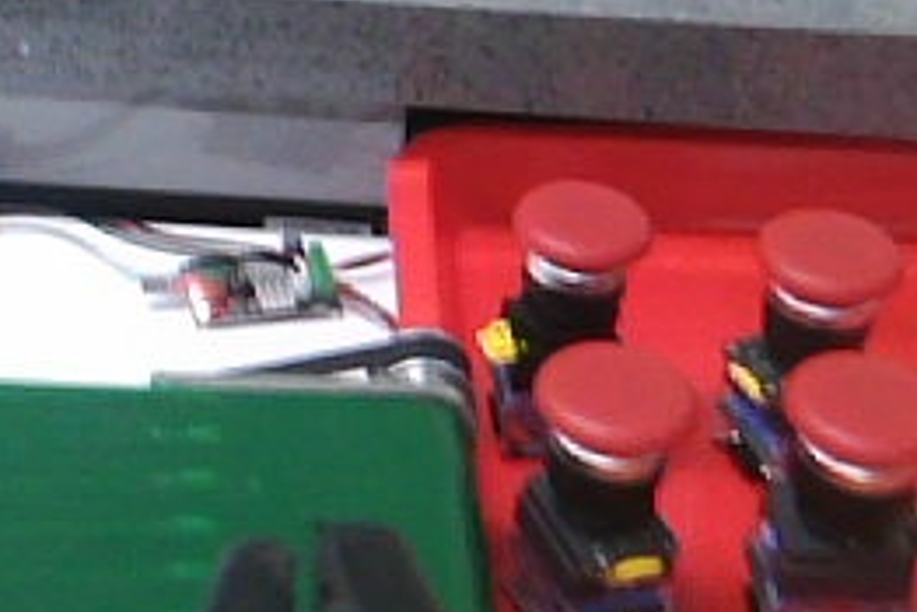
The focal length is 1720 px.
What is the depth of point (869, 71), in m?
0.55
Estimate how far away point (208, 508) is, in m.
0.38
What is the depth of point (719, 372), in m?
0.53
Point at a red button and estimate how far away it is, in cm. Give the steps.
Position in the image: (589, 225)
Endpoints: (516, 227), (649, 227)
Span in the image = 649 - 516 = 133 px
Real span ≈ 3.6 cm
Distance from the camera = focal length · real span / span in the image = 1720 · 3.6 / 133 = 46.6 cm
